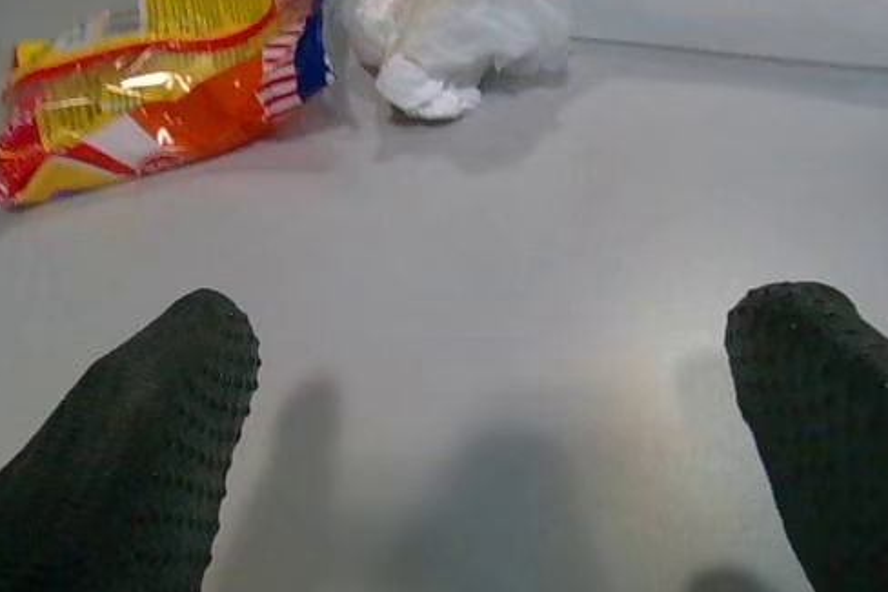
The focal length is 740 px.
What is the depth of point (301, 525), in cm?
12.5
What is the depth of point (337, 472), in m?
0.131
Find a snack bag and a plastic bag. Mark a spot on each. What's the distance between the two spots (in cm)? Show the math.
Snack bag: at (173, 79), depth ≈ 22.4 cm
Plastic bag: at (488, 11), depth ≈ 20.4 cm
Gap across the image ≈ 9.4 cm
Depth gap = 22.4 - 20.4 = 2.0 cm
Straight-line distance = sqrt(gap across the image^2 + depth gap^2) = sqrt(9.4^2 + 2.0^2) = 9.6 cm
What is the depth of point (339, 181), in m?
0.197
